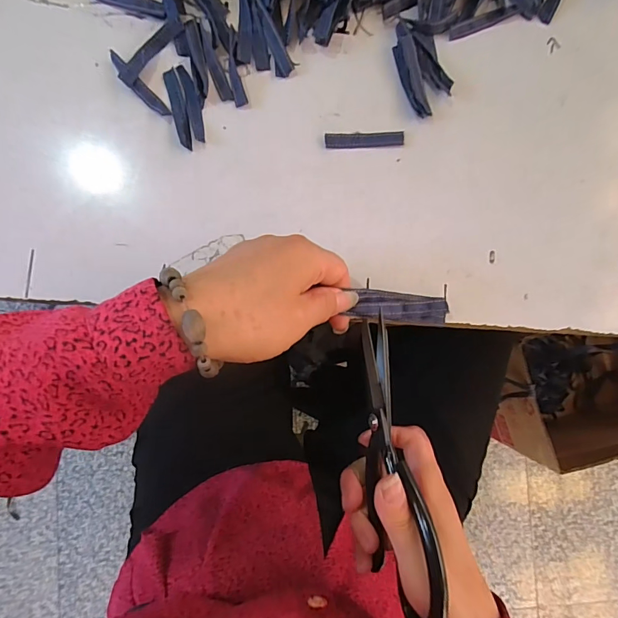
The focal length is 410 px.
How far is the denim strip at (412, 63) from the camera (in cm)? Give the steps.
Endpoints: (399, 20), (423, 118)
Physical size ≈ 7.4 cm
Size in the image = √((423 − 399)² + (118 − 20)²) = 101 px
Depth = focal length × physical size ÷ size in the image = 410 × 7.4 ÷ 101 = 30.0 cm
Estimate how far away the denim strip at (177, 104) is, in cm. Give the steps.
Endpoints: (169, 69), (189, 150)
Physical size ≈ 5.9 cm
Size in the image = √((189 − 169)² + (150 − 69)²) = 83 px
Depth = focal length × physical size ÷ size in the image = 410 × 5.9 ÷ 83 = 29.1 cm
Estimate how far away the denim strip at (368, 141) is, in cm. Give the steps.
Endpoints: (324, 141), (404, 139)
Physical size ≈ 5.8 cm
Size in the image = √((404 − 324)² + (141 − 139)²) = 80 px
Depth = focal length × physical size ÷ size in the image = 410 × 5.8 ÷ 80 = 29.7 cm
